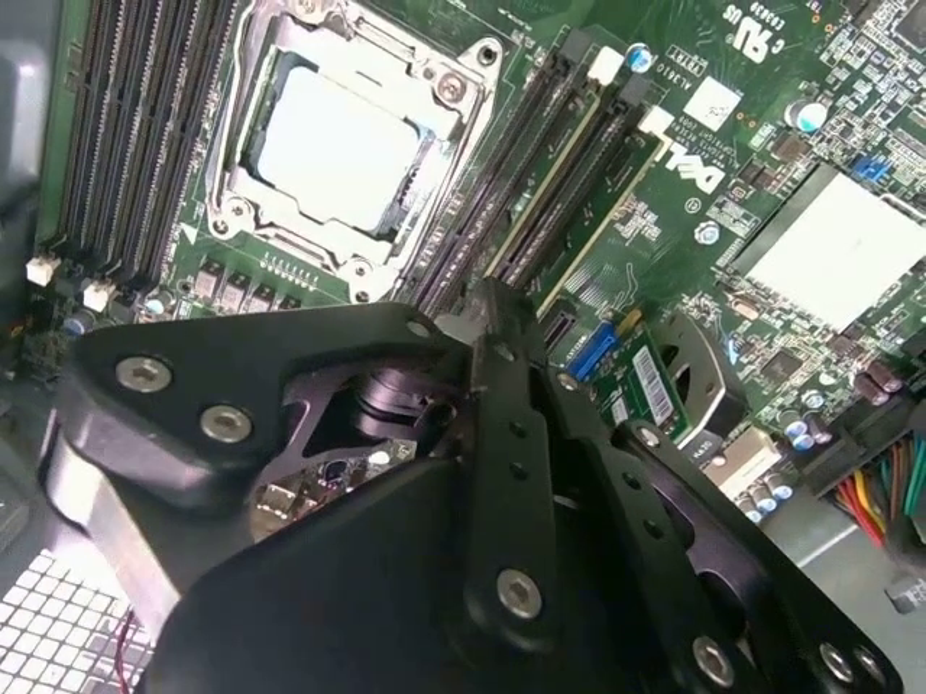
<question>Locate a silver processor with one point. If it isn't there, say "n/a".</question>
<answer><339, 145></answer>
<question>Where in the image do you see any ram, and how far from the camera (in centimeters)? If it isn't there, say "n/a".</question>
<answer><573, 182>, 18.5 cm</answer>
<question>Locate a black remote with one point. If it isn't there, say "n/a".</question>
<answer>n/a</answer>
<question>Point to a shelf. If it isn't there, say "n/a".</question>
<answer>n/a</answer>
